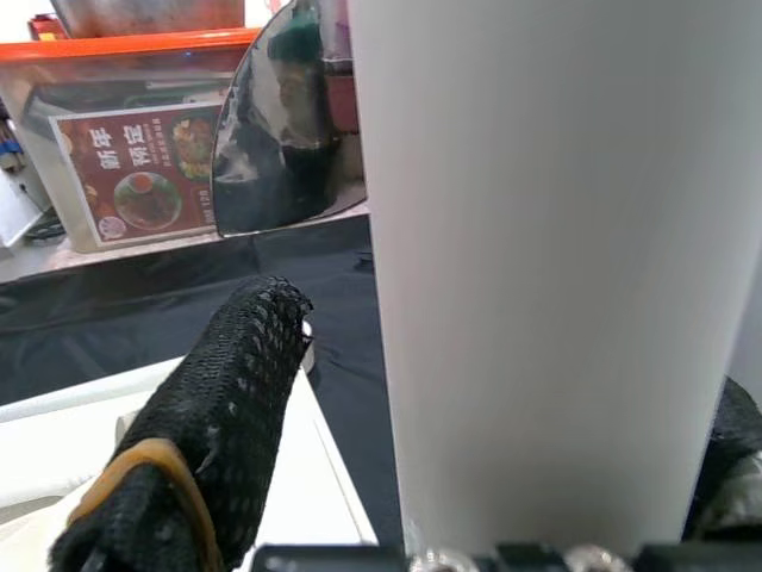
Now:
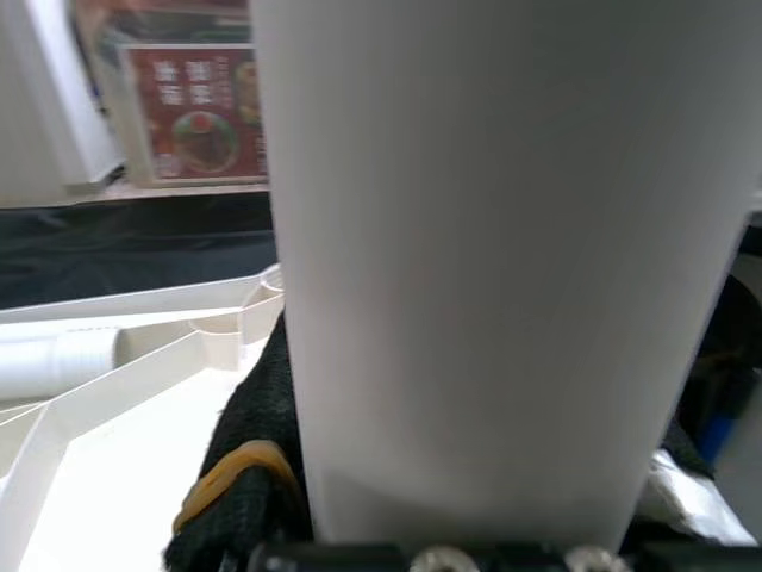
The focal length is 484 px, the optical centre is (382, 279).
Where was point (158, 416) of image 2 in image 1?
hidden
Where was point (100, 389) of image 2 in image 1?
hidden
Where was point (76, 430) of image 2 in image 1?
hidden
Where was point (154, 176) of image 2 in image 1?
[97, 240]
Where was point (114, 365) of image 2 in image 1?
hidden
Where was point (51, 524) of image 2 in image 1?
out of view
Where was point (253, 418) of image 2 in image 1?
on the gripper
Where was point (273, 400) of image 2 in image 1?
on the gripper
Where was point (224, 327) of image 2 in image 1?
hidden
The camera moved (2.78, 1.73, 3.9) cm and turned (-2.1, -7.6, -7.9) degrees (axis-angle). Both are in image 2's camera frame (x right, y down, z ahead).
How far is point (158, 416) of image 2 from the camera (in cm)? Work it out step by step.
Same point in image 1: hidden, so can't triangulate
Depth ≈ 29.7 cm
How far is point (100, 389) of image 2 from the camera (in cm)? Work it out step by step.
Same point in image 1: hidden, so can't triangulate
Depth ≈ 29.7 cm
